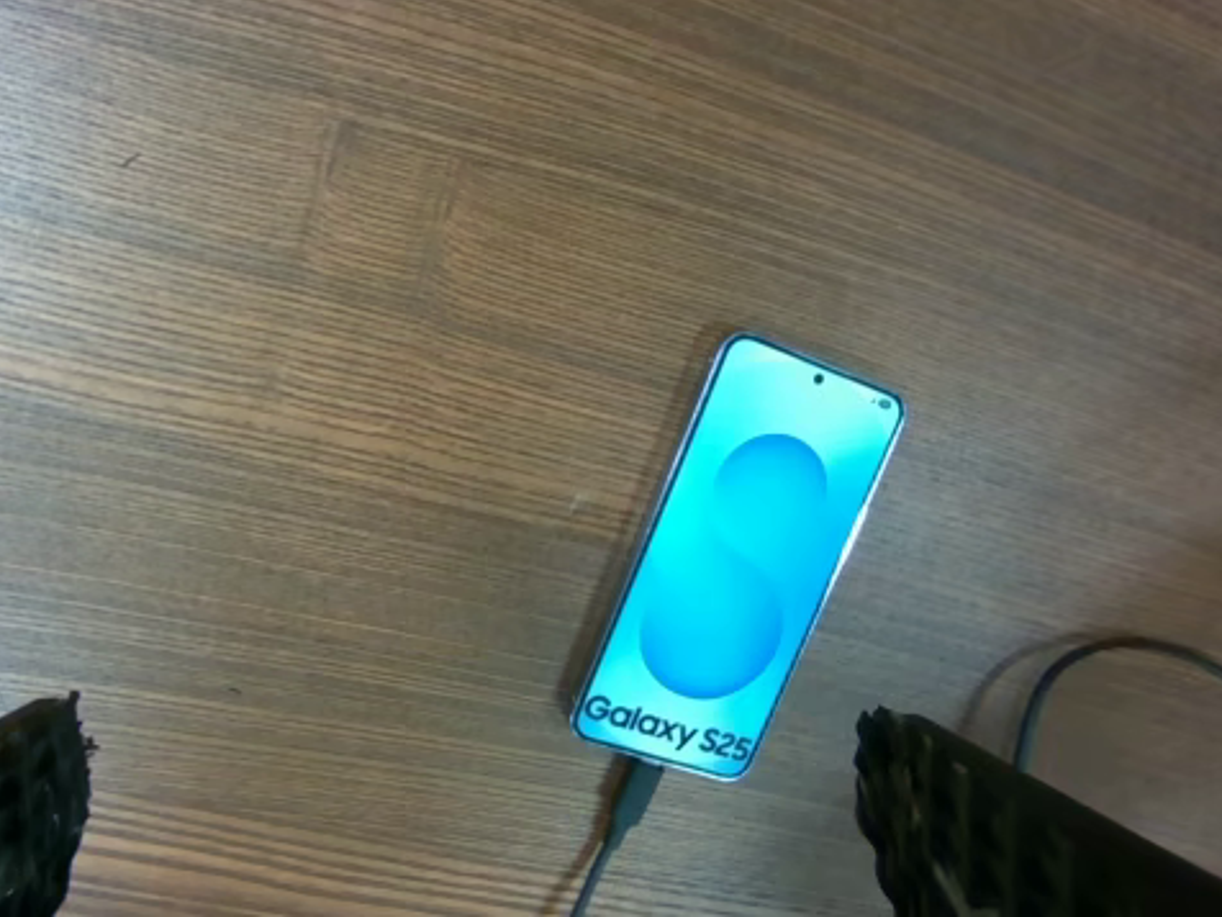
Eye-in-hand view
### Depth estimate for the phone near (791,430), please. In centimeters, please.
27.3

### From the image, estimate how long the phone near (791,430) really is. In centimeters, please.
14.6

